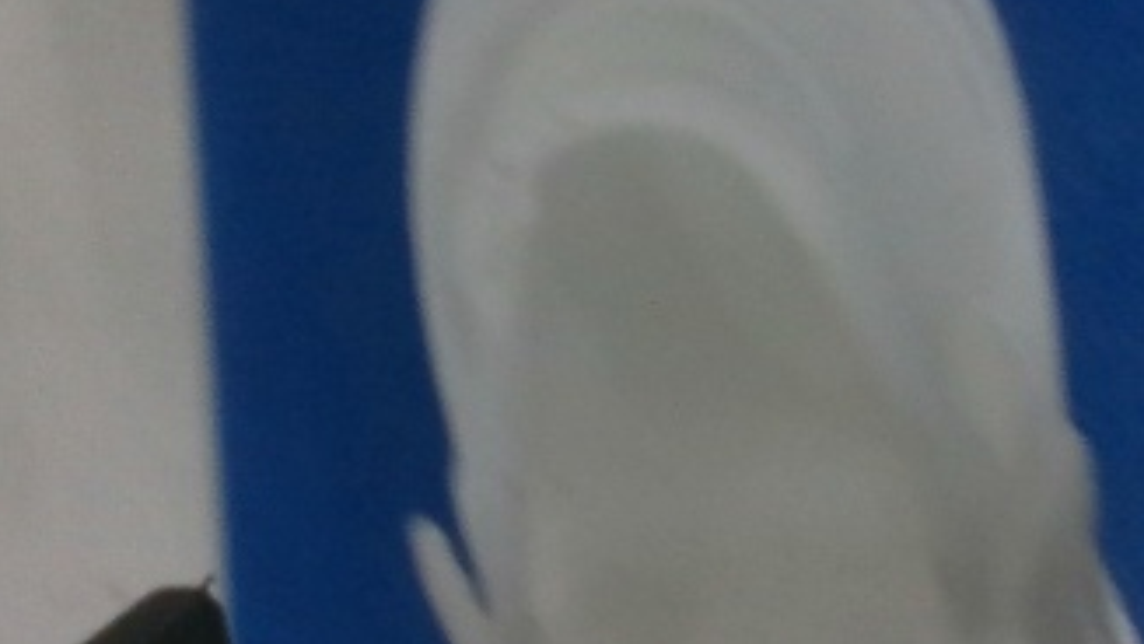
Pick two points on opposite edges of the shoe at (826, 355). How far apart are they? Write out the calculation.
Actual size ≈ 5.6 cm
Endpoints: (432, 355), (1061, 355)
Size in pixels = 1061 - 432 = 629 px
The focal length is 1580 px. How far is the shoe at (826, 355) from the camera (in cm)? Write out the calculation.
Depth = focal length × actual size / size in pixels = 1580 × 5.6 / 629 = 14.1 cm
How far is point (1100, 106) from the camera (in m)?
0.132
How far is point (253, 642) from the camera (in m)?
0.158
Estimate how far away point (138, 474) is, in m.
0.153
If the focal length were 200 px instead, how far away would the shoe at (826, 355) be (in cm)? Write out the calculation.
Depth = focal length × actual size / size in pixels = 200 × 5.6 / 629 = 1.8 cm
